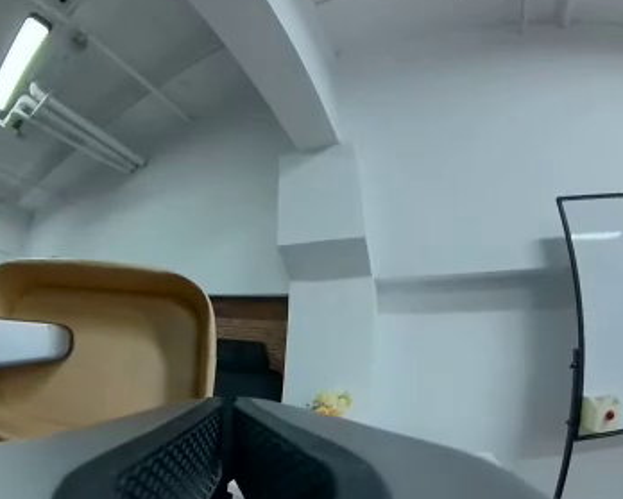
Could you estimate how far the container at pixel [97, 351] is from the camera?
Somewhere near 0.13 m.
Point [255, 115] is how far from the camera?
The depth is 2.02 m.
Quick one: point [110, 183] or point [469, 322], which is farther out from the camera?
Point [110, 183] lies farther out.
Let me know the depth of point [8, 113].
Roughly 1.38 m.
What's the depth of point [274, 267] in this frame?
The camera is 1.52 m from point [274, 267].
